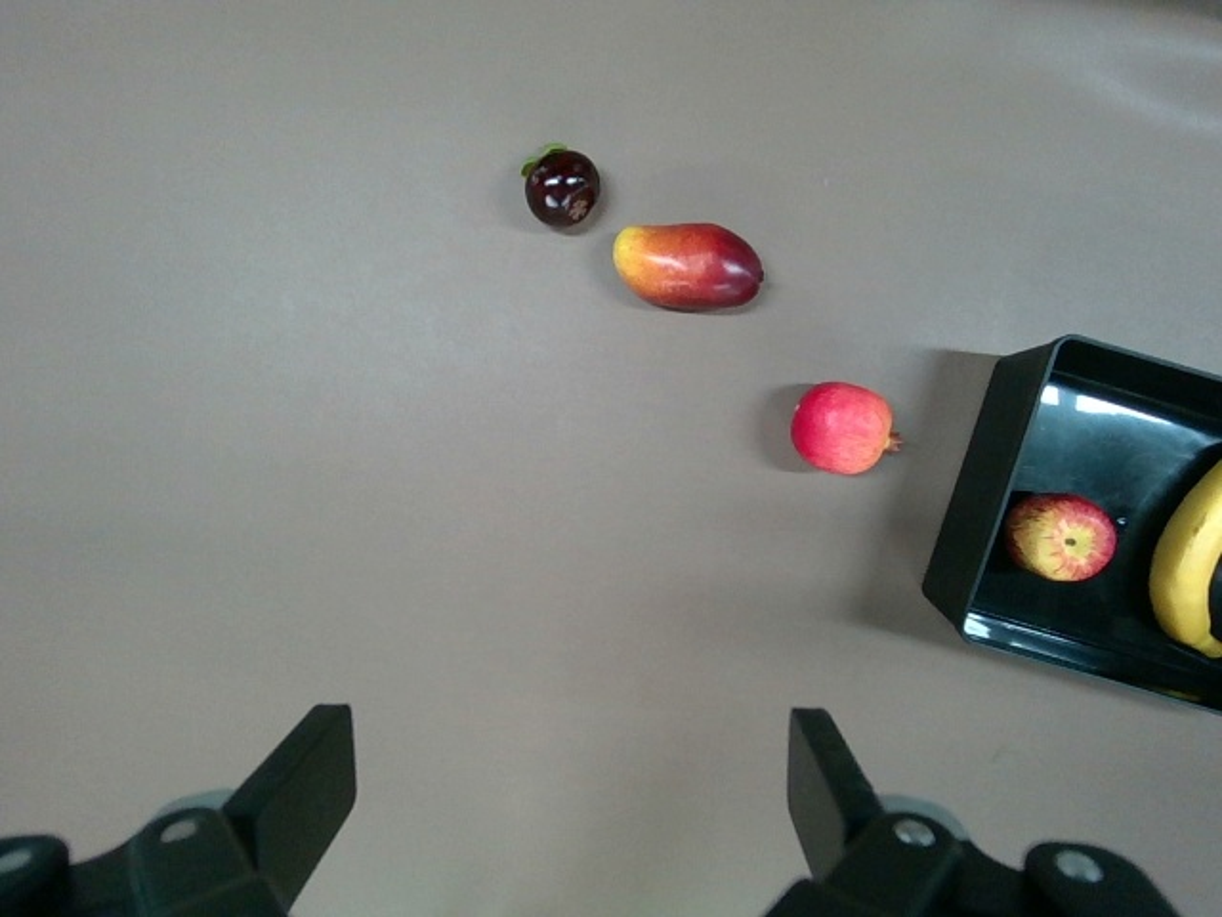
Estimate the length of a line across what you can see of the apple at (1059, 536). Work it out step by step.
Physical size ≈ 6.9 cm
Edges: (1059, 493), (1059, 579)
Apparent size = 579 - 493 = 86 px
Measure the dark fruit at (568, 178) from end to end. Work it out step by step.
Physical size ≈ 6.0 cm
Edges: (534, 213), (588, 159)
Apparent size = √((588 - 534)² + (213 - 159)²) = 76 px
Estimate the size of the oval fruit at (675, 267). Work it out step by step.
Physical size ≈ 11.4 cm
Edges: (617, 267), (760, 267)
Apparent size = 760 - 617 = 143 px
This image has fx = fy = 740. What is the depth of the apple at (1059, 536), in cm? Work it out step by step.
Depth = focal length · physical size / apparent size = 740 · 6.9 / 86 = 59.4 cm
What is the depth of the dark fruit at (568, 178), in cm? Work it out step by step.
Depth = focal length · physical size / apparent size = 740 · 6.0 / 76 = 58.4 cm
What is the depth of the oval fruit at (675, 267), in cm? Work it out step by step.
Depth = focal length · physical size / apparent size = 740 · 11.4 / 143 = 59.0 cm
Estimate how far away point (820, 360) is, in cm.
63.9
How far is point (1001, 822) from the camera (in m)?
0.683
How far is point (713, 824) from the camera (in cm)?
68.9
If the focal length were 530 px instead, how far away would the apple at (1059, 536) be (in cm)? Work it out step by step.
Depth = focal length · physical size / apparent size = 530 · 6.9 / 86 = 42.5 cm
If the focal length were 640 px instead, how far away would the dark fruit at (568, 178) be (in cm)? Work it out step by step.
Depth = focal length · physical size / apparent size = 640 · 6.0 / 76 = 50.5 cm
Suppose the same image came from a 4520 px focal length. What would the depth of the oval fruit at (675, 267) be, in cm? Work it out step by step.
Depth = focal length · physical size / apparent size = 4520 · 11.4 / 143 = 360.3 cm
